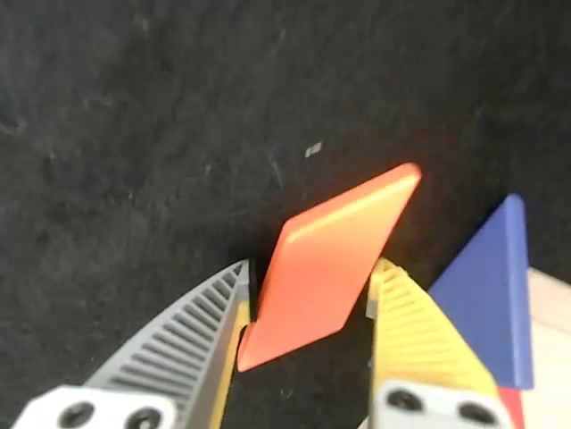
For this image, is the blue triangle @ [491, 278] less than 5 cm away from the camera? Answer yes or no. No
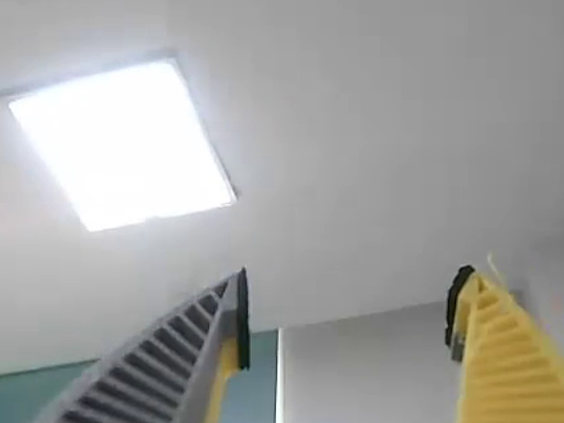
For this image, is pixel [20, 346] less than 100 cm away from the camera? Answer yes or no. No
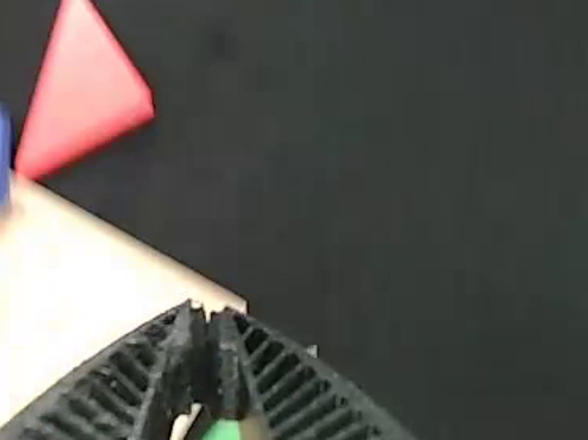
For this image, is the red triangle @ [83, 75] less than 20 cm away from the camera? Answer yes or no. No
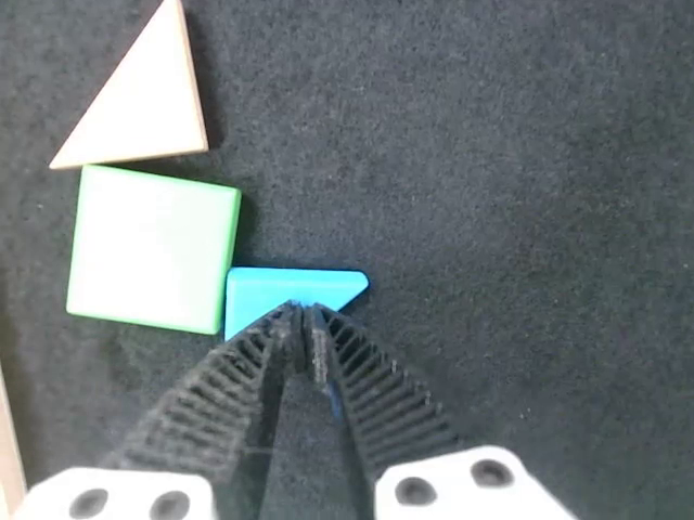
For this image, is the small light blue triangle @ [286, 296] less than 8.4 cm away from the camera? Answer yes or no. No
